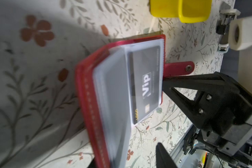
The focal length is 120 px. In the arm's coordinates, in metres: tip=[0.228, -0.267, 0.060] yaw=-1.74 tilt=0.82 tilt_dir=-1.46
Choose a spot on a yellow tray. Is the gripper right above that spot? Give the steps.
Yellow tray: at (166, 3)
Going straight down, the gripper lands at: (103, 126)
Gap right in the image ≈ 0.061 m
Gap up in the image ≈ 0.114 m
Image right, in the arm's axes = (cos(yaw), sin(yaw)) = (cos(-1.74), sin(-1.74)) = (-0.168, -0.986)
Image up, in the arm's axes = (-sin(yaw), cos(yaw)) = (0.986, -0.168)
Move = gap right × image right + gap up × image up = 0.061 × (-0.168, -0.986) + 0.114 × (0.986, -0.168) = (0.102, -0.079) m
Goal = tip + move = (0.228, -0.267) + (0.102, -0.079) = (0.330, -0.346) m
Length of the move = √(0.102² + (-0.079)²) = 0.129 m
Lined up (within 0.02 m)? 0.129 ≥ 0.02, so no
